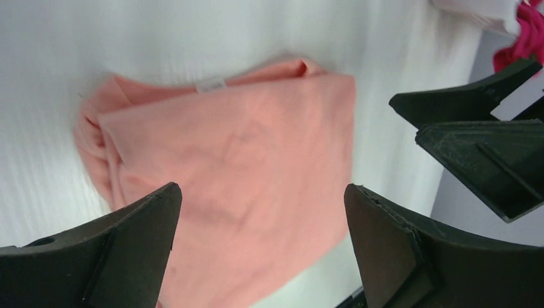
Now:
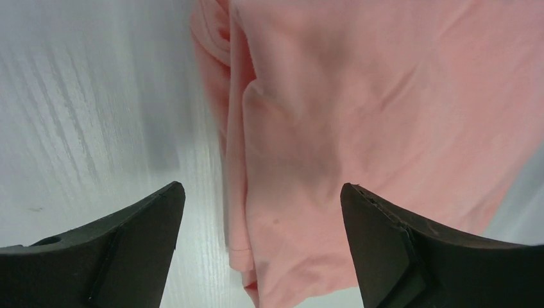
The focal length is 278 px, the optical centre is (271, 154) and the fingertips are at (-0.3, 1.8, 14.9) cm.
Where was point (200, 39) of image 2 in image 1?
[84, 147]
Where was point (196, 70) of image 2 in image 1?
[83, 168]
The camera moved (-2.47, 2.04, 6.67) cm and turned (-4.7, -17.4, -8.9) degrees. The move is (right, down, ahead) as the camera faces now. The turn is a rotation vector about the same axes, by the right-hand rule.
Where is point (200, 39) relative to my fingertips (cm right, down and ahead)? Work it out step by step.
Same point in image 1: (84, 147)
Lens distortion: small
With the camera's turn undone = (84, 147) rotated by (4.7, 17.4, 8.9) degrees = (192, 107)
Disparity in y = 107 - 39 = 68 px
Pixels from centre = 107 - 154 = -47 px
Depth = (focal length * move down - pixels from centre * move ahead) / disparity = (278 * 2.04 - (-47) * 6.67) / 68 = (567.12 - (-313.49)) / 68 = 880.61 / 68 = 13.0 cm
Right of the camera = (x - centre x) * depth / focal length = (200 - 271) * 13.0 / 278 = -3.3 cm
Down from the camera = (y - centre y) * depth / focal length = (39 - 154) * 13.0 / 278 = -5.4 cm
Offset = (right, down, depth) - fingertips = (-3.3, -5.4, 13.0) - (-0.3, 1.8, 14.9) = (-3.0, -7.2, -1.9) cm
Between the fingers? no
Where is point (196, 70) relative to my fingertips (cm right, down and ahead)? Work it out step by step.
Same point in image 1: (83, 168)
Lens distortion: small
With the camera's turn undone = (83, 168) rotated by (4.7, 17.4, 8.9) degrees = (189, 125)
Disparity in y = 125 - 70 = 55 px
Pixels from centre = 125 - 154 = -29 px
Depth = (focal length * move down - pixels from centre * move ahead) / disparity = (278 * 2.04 - (-29) * 6.67) / 55 = (567.12 - (-193.43)) / 55 = 760.55 / 55 = 13.8 cm
Right of the camera = (x - centre x) * depth / focal length = (196 - 271) * 13.8 / 278 = -3.7 cm
Down from the camera = (y - centre y) * depth / focal length = (70 - 154) * 13.8 / 278 = -4.2 cm
Offset = (right, down, depth) - fingertips = (-3.7, -4.2, 13.8) - (-0.3, 1.8, 14.9) = (-3.4, -6.0, -1.1) cm
Between the fingers? no
